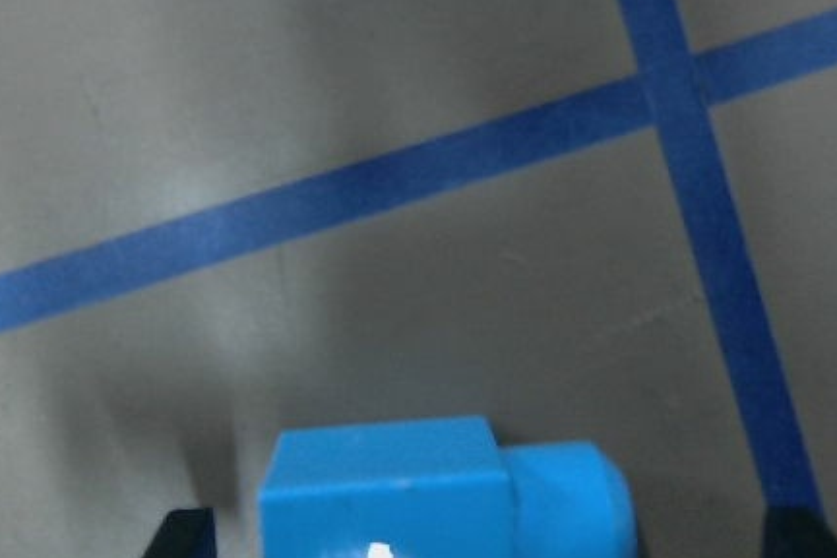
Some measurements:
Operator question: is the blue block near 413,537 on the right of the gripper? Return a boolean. false
